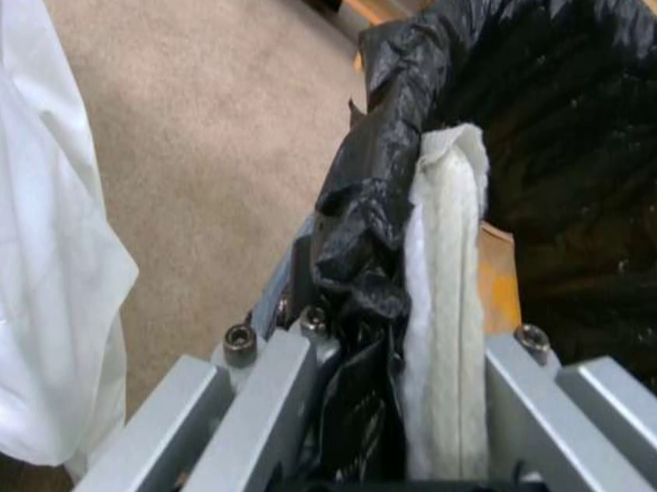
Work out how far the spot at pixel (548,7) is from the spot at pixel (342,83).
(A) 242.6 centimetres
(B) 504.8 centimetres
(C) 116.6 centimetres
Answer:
(C)
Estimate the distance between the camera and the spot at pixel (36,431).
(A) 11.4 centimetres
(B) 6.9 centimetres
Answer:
(A)
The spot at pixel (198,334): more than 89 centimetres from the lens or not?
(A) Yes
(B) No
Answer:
(B)
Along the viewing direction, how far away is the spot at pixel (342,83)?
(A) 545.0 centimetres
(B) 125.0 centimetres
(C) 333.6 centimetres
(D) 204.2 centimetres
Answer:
(B)
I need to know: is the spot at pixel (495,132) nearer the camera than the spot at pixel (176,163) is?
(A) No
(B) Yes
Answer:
(B)
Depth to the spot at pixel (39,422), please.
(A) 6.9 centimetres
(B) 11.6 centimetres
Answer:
(B)
